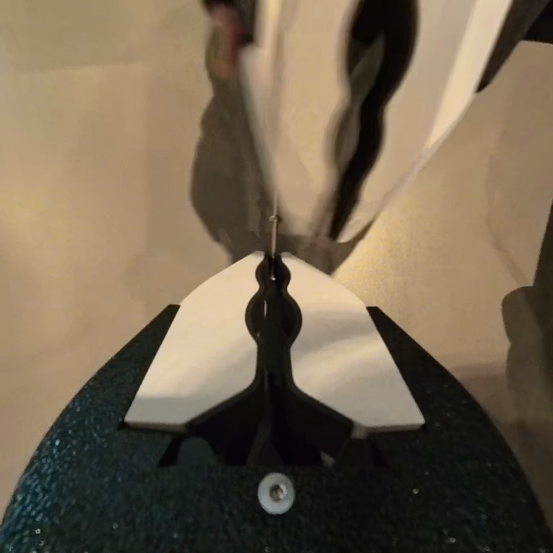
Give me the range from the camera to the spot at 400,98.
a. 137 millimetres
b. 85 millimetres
b

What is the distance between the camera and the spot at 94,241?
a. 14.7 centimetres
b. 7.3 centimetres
a

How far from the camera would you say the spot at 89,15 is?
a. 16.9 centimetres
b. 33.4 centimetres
a

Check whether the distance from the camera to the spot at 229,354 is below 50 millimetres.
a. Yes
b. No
b

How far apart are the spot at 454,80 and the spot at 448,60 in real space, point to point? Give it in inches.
0.2 inches

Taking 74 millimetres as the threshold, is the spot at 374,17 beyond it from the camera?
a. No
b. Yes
b

